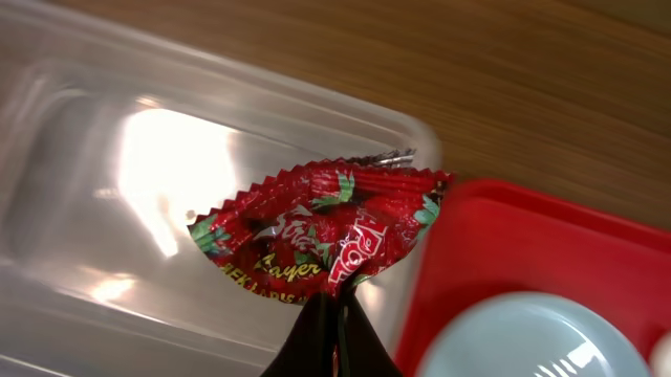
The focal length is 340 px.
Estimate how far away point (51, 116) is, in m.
0.276
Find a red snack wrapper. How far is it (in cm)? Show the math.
Pixel: (325, 224)
Opposite edges: (299, 165), (361, 281)
Size in pixels = sqrt((361 - 299)^2 + (281 - 165)^2) = 132 px
Physical size: about 3.7 cm
Distance from the camera = focal length * physical size / size in pixels = 340 * 3.7 / 132 = 9.5 cm
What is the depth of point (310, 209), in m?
0.099
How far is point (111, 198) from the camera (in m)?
0.270
